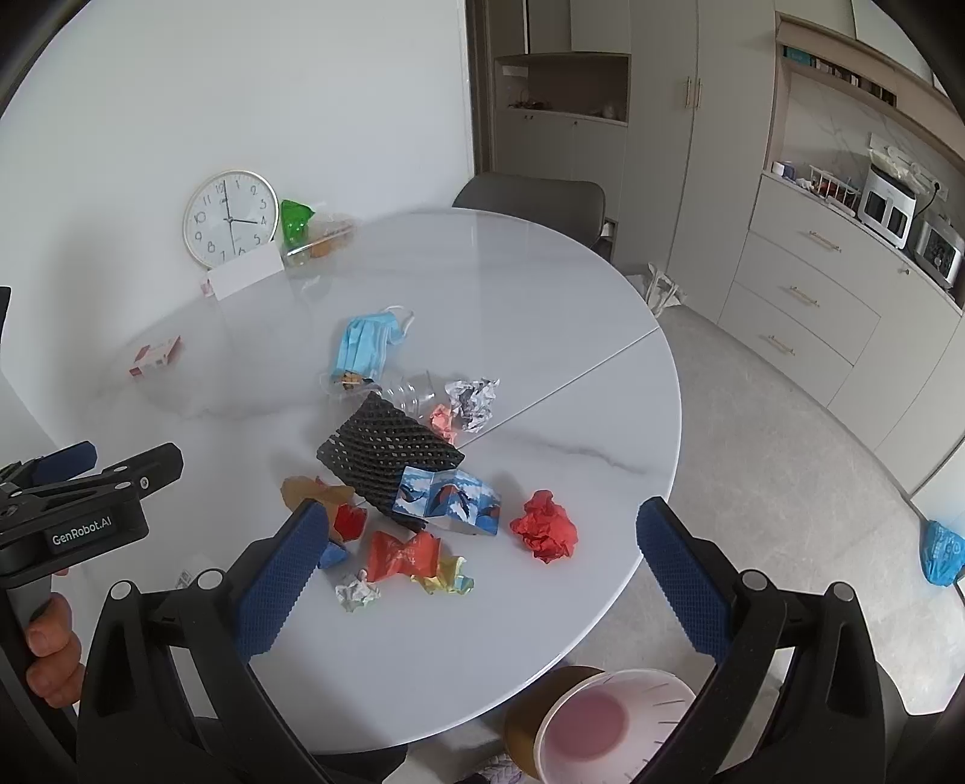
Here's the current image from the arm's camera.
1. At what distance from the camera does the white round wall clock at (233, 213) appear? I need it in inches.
~25.7 in.
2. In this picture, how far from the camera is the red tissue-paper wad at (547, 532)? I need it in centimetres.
~29.8 cm.
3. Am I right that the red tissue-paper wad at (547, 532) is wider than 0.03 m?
Yes.
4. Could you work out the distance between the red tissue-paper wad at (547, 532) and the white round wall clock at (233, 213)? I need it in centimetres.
~91.9 cm.
